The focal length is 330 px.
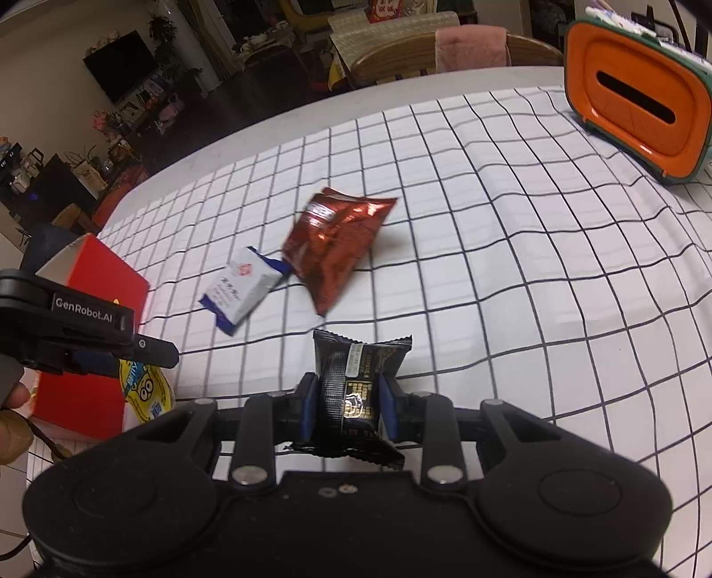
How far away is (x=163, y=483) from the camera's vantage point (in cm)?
4.8

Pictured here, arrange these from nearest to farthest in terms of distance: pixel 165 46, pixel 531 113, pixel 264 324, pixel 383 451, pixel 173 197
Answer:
1. pixel 383 451
2. pixel 264 324
3. pixel 531 113
4. pixel 173 197
5. pixel 165 46

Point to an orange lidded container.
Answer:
(639,95)

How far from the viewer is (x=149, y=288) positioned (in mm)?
362

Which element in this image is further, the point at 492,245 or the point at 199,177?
the point at 199,177

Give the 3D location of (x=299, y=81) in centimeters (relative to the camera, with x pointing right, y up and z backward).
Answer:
(-44.0, 200.0, -248.4)

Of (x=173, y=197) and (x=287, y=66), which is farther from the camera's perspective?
(x=287, y=66)

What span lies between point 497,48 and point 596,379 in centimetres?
63.2

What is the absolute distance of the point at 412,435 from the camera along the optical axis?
9.5 centimetres

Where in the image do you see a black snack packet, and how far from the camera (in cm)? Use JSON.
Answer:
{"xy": [356, 382], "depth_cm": 13.8}

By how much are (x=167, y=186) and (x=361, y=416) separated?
562mm

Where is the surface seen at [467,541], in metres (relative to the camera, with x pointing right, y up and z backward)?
(0.019, -0.037, -0.040)

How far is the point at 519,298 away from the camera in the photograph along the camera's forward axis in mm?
215

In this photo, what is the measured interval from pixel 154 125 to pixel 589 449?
372.6 centimetres

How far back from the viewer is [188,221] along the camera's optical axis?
1.336ft

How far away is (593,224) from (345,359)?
243mm

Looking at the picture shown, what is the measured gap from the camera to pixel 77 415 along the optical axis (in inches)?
8.64

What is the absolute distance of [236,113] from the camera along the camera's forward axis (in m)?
2.534

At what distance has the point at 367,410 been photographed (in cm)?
13.1
